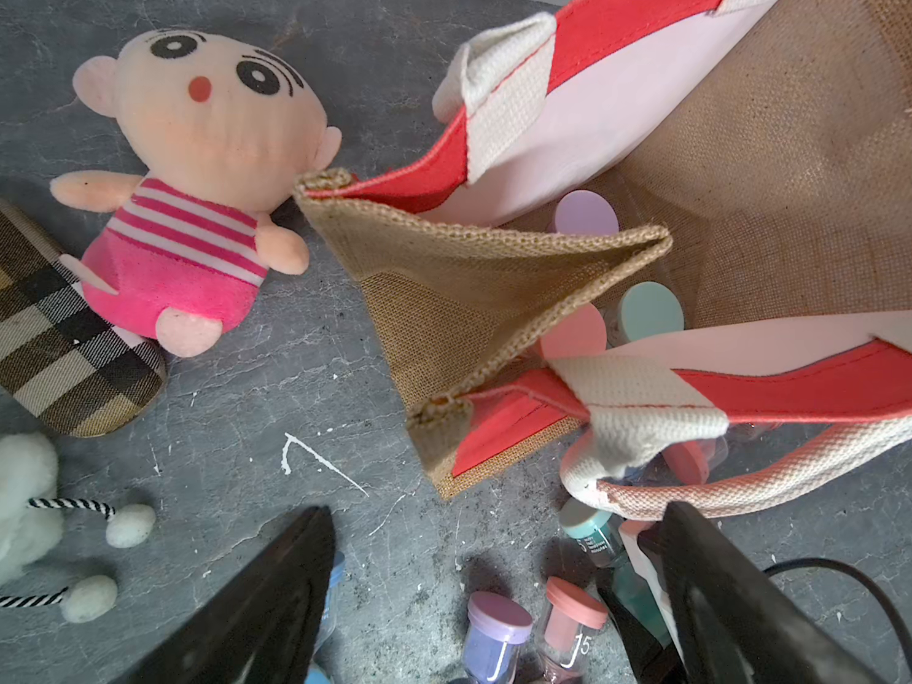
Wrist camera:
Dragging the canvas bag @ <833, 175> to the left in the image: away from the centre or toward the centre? toward the centre
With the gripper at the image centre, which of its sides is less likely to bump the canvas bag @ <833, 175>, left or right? left
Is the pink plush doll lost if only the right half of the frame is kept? yes
